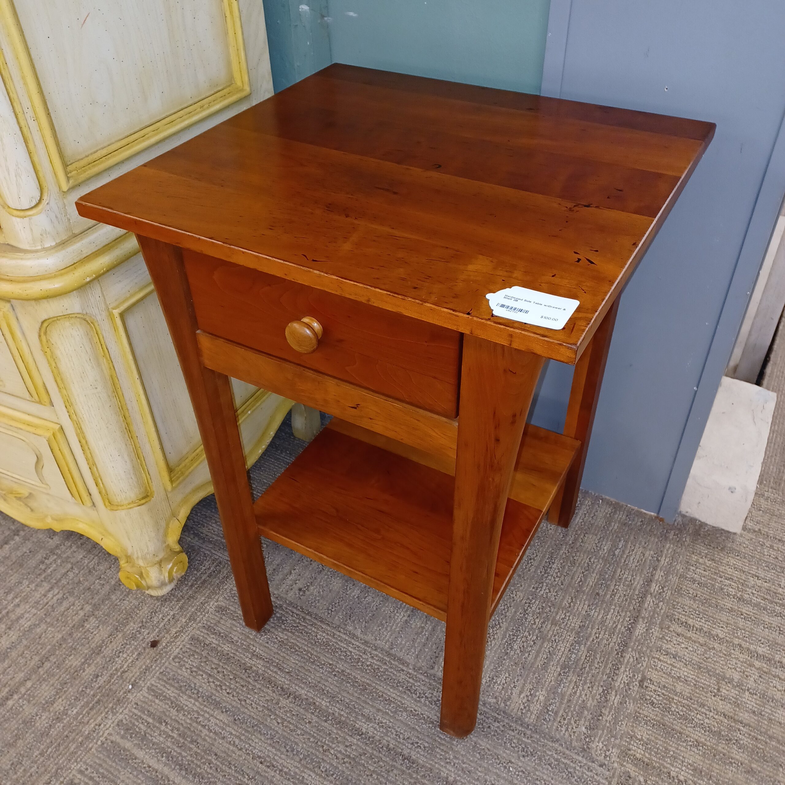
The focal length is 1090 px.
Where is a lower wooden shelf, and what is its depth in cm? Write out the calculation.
Pixel: (388, 517)
Edges: (254, 505), (534, 531)
Size in pixels = √((534 − 254)² + (531 − 505)²) = 281 px
Actual size ≈ 36.7 cm
Distance from the camera = focal length × actual size ÷ size in pixels = 1090 × 36.7 ÷ 281 = 142.4 cm
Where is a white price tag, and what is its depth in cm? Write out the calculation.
Pixel: (532, 307)
Edges: (488, 300), (574, 312)
Size in pixels = √((574 − 488)² + (312 − 300)²) = 87 px
Actual size ≈ 7.5 cm
Distance from the camera = focal length × actual size ÷ size in pixels = 1090 × 7.5 ÷ 87 = 94.0 cm
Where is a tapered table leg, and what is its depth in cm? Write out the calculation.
Pixel: (481, 511)
Edges: (453, 734), (500, 345)
Size in pixels = √((500 − 453)² + (734 − 345)²) = 392 px
Actual size ≈ 40.0 cm
Distance from the camera = focal length × actual size ÷ size in pixels = 1090 × 40.0 ÷ 392 = 111.2 cm
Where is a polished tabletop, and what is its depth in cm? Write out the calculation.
Pixel: (421, 196)
Edges: (91, 191), (670, 206)
Size in pixels = √((670 − 91)² + (206 − 191)²) = 579 px
Actual size ≈ 58.3 cm
Distance from the camera = focal length × actual size ÷ size in pixels = 1090 × 58.3 ÷ 579 = 109.8 cm
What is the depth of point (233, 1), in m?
1.366
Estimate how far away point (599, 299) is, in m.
0.954
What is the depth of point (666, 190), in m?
1.104
